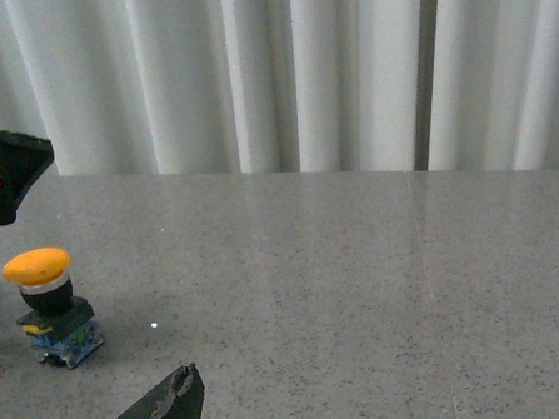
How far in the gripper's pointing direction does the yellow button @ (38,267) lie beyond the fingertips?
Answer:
193 mm
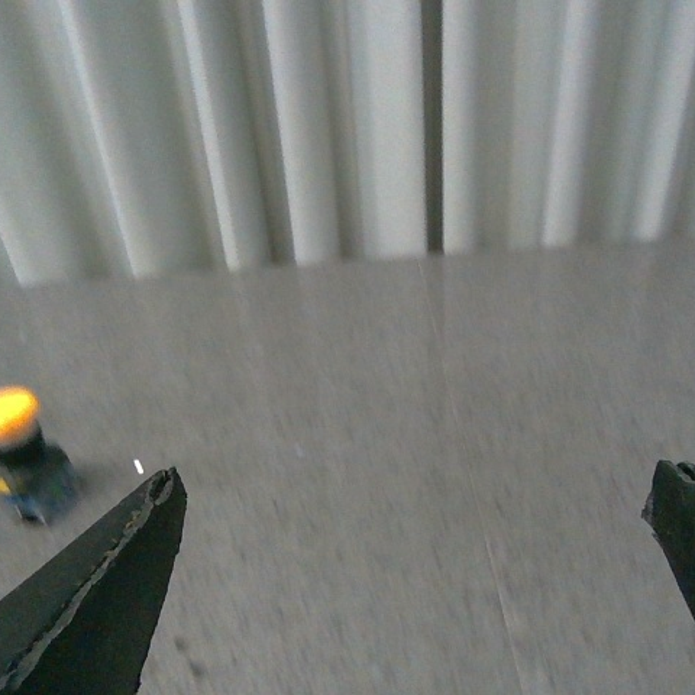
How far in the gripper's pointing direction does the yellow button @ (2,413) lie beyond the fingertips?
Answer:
183 mm
